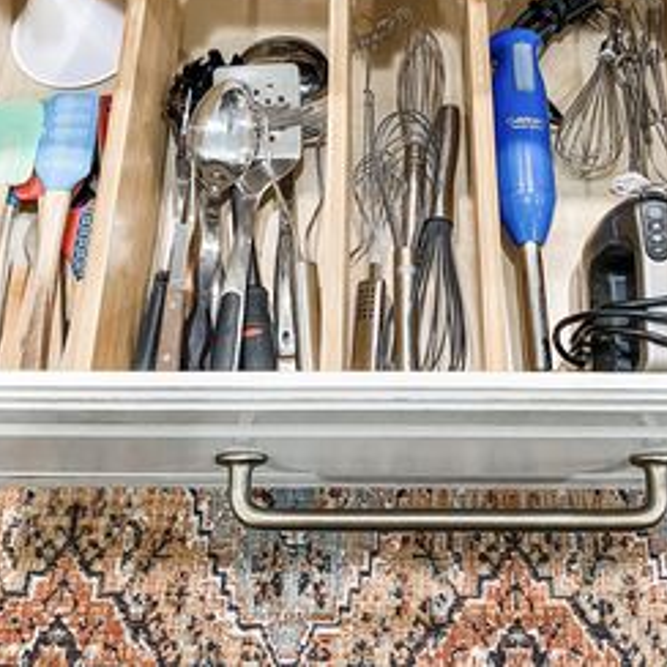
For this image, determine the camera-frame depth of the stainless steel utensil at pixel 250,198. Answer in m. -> Approximately 1.44m.
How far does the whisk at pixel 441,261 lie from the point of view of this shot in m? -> It's roughly 1.42m from the lens.
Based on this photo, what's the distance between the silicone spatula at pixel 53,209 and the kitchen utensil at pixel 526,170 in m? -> Estimated: 0.43m.
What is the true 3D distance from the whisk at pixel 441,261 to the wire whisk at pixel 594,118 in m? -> Roughly 0.23m in a straight line.
